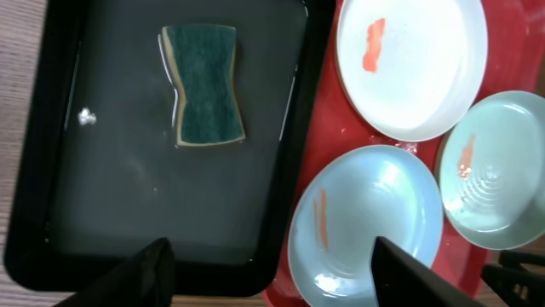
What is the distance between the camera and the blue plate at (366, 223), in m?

0.299 metres.

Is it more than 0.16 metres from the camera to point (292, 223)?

Yes.

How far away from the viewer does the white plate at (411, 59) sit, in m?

0.293 metres.

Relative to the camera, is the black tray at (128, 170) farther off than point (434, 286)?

Yes.

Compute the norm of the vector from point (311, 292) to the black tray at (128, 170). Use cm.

20.9 centimetres.

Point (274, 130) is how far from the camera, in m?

0.256 metres.

